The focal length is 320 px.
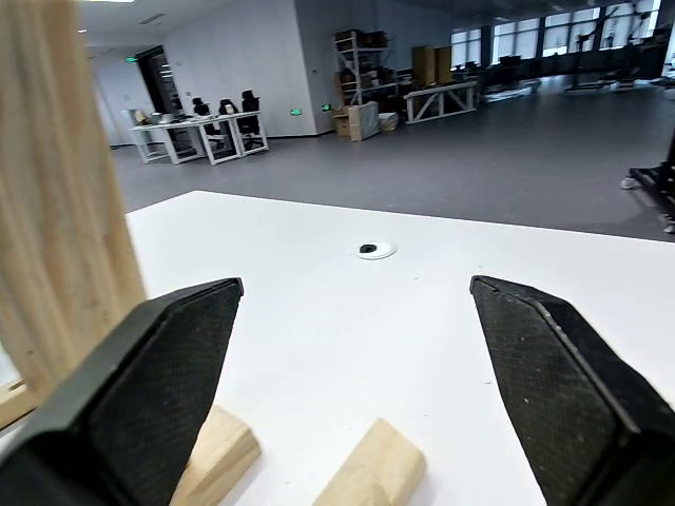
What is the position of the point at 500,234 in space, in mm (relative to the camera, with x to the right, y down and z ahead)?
(201, -45, 431)

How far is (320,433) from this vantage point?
22.4 centimetres

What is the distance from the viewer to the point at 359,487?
170 mm

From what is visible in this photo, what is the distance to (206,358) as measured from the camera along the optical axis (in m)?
0.079

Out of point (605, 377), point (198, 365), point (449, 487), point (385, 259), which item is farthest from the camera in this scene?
point (385, 259)

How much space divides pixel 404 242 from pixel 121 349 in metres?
0.417

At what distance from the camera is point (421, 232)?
47.5 cm

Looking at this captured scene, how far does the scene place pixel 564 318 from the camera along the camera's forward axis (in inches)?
2.51

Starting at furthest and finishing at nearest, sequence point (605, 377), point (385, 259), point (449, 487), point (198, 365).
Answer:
1. point (385, 259)
2. point (449, 487)
3. point (198, 365)
4. point (605, 377)

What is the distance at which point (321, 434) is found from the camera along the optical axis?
0.223 metres

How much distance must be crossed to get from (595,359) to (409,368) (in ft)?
0.714

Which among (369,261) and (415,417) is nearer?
(415,417)

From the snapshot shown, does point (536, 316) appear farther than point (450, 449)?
No

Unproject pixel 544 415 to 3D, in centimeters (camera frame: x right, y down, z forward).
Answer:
(3.9, 3.0, 6.4)

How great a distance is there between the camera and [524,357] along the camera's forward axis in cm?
7.1

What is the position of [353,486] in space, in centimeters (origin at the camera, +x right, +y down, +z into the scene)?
(0.2, 11.6, 17.1)

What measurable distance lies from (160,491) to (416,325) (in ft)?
0.867

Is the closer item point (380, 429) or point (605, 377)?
point (605, 377)

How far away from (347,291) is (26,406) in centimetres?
29.9

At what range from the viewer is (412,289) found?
1.166 feet

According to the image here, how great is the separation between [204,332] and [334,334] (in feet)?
0.785

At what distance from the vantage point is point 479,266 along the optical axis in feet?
1.227

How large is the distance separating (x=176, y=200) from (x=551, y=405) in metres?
0.979
